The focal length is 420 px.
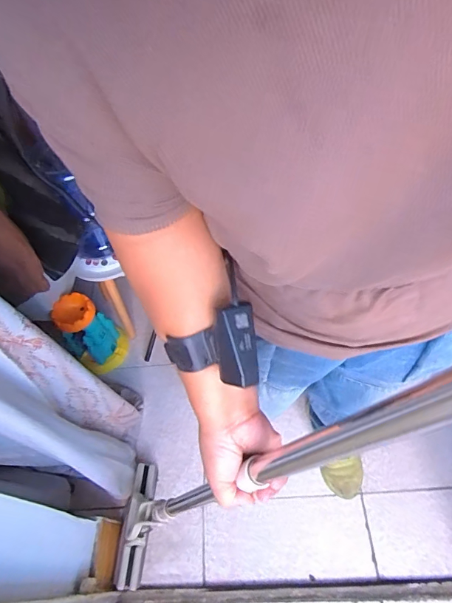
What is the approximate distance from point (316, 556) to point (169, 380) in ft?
1.961

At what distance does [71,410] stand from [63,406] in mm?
29

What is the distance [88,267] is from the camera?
111.0 centimetres

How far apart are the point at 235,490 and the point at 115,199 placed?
297 mm

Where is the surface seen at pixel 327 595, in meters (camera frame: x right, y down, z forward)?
(0.227, 0.656, 0.931)

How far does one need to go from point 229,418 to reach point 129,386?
0.899 metres

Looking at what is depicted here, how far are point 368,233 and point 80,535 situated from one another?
0.918 meters

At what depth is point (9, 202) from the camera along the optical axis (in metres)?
0.771

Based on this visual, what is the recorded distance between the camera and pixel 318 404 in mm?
810

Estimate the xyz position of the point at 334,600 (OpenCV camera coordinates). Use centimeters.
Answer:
(24.2, 66.7, 93.0)

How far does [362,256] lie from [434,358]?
1.041ft

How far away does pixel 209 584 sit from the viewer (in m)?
0.970

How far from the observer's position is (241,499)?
415 millimetres

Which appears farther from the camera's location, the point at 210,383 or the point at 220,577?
the point at 220,577

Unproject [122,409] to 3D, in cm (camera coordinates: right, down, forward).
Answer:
(-25.2, 26.5, 101.9)

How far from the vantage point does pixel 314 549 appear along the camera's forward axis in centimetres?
97.8

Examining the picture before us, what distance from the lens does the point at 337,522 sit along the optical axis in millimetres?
1007

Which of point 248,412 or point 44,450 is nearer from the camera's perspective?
point 248,412

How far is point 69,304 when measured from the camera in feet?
3.890

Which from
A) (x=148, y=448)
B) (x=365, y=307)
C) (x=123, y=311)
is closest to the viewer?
(x=365, y=307)

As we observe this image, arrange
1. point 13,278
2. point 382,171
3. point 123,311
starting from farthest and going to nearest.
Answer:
point 123,311, point 13,278, point 382,171

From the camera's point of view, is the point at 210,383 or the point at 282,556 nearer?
the point at 210,383

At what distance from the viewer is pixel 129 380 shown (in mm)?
1250
